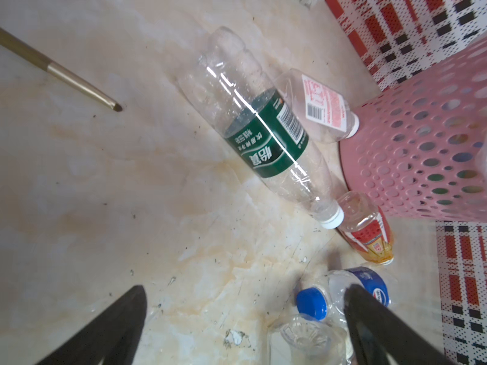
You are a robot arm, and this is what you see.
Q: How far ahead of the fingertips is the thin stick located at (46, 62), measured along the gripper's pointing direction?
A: 0.088 metres
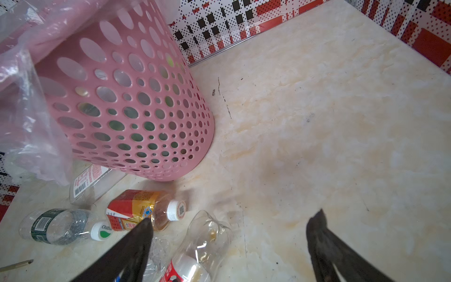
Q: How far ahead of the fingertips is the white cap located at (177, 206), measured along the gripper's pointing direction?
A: 0.123 metres
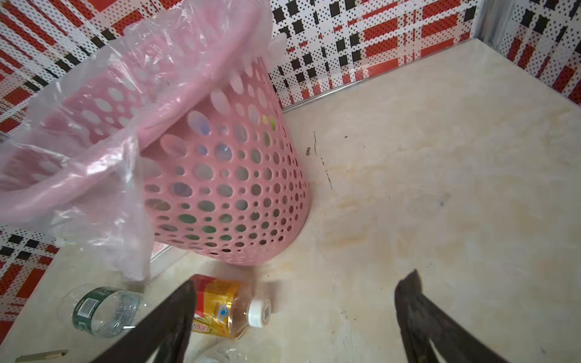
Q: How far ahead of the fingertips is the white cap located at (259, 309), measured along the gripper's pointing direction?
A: 0.094 metres
